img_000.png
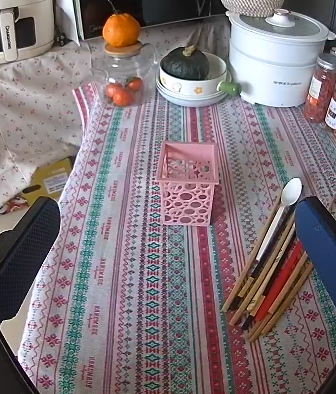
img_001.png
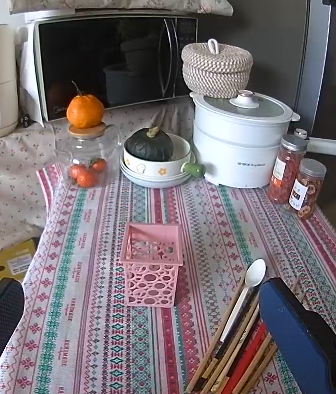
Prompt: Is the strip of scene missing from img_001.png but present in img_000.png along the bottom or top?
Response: Bottom

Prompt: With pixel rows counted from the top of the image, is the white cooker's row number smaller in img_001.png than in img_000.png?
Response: No

